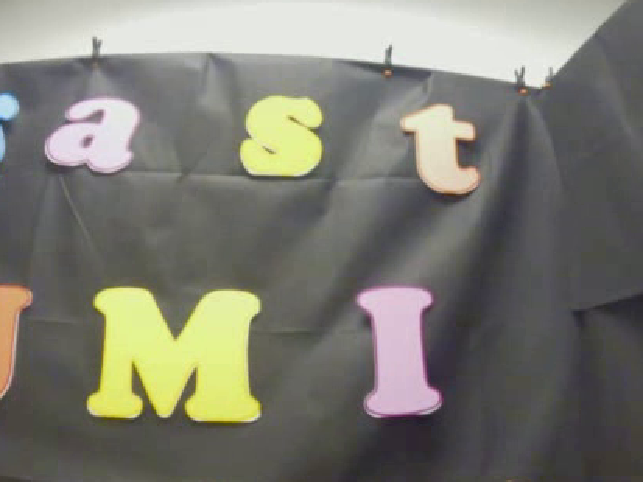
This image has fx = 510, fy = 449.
Could you estimate how far the surface at x=562, y=260 is from the camera? Use a full sentence. The surface at x=562, y=260 has a depth from the camera of 107.8cm.
In this picture, how far from the camera is the surface at x=111, y=190? Use a full sentence. The camera's distance to the surface at x=111, y=190 comes out to 109.9cm.
Which is the more distant of the surface at x=354, y=395 and the surface at x=111, y=136? Use a full sentence. As for the surface at x=354, y=395 and the surface at x=111, y=136, the farther away is the surface at x=111, y=136.
What's the distance between the surface at x=187, y=174 and the surface at x=562, y=260? Use a full sentence. A string stretched from the surface at x=187, y=174 to the surface at x=562, y=260 would measure 91.1cm.
How far is the surface at x=559, y=84 from me, looking through this camera? Use a full sentence. The camera is separated from the surface at x=559, y=84 by 123.0cm.
